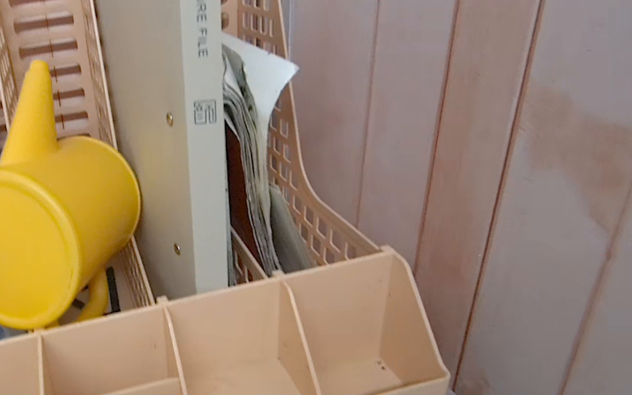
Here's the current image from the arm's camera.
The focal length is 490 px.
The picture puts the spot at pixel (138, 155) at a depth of 352mm.
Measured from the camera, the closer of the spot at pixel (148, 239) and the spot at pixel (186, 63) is the spot at pixel (186, 63).
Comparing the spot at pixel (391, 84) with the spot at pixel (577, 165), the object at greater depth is the spot at pixel (391, 84).
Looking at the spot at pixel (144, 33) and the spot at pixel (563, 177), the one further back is the spot at pixel (563, 177).
